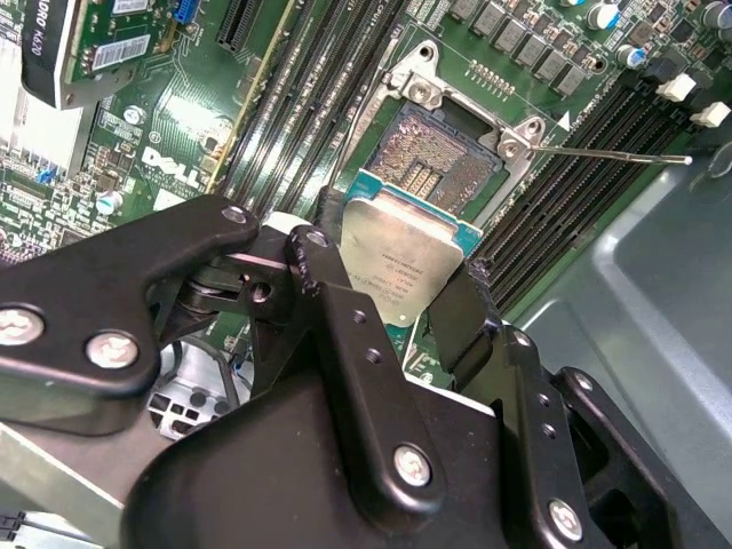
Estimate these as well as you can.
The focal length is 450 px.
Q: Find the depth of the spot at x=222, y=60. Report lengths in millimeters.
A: 179 millimeters
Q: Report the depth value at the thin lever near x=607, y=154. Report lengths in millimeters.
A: 151 millimeters
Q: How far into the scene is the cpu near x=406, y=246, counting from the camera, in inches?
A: 5.6 inches
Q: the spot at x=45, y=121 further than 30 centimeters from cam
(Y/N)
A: N
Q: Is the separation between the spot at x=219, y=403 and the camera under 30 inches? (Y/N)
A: Y
